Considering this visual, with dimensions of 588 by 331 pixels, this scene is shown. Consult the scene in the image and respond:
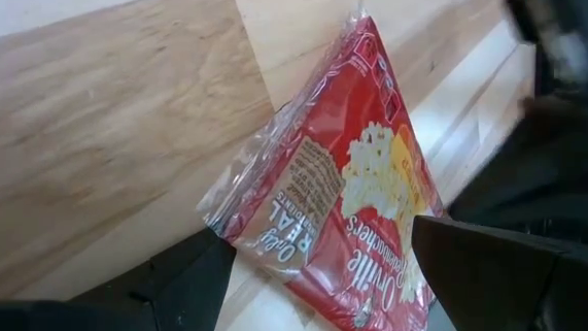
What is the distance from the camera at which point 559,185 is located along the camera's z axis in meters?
0.17

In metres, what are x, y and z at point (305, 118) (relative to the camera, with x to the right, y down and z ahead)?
(0.004, -0.017, 0.122)

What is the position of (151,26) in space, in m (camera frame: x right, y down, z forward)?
(-0.038, -0.038, 0.090)

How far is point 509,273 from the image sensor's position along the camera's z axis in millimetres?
63

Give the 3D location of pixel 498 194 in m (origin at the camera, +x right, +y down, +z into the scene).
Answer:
(0.115, 0.016, 0.187)

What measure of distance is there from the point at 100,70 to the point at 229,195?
51 millimetres

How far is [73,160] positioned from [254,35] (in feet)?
0.22

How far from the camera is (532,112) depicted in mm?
181

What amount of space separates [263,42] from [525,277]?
0.10 metres

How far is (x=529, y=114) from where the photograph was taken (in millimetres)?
182

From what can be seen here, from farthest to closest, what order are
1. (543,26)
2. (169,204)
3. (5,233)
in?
1. (543,26)
2. (169,204)
3. (5,233)

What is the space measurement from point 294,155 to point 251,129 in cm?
1.8

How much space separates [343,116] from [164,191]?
0.07m

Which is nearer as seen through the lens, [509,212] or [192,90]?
[192,90]

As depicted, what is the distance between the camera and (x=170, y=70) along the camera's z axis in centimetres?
9.5

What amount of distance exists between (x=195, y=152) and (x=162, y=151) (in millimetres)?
10

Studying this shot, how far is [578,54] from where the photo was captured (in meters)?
0.15

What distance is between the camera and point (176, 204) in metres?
0.10

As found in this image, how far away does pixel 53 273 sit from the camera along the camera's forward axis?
7.8 cm

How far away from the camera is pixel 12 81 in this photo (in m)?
0.07

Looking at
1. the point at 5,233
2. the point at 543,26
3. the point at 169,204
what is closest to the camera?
the point at 5,233

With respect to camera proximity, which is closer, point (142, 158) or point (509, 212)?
point (142, 158)

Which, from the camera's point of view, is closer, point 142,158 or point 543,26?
point 142,158
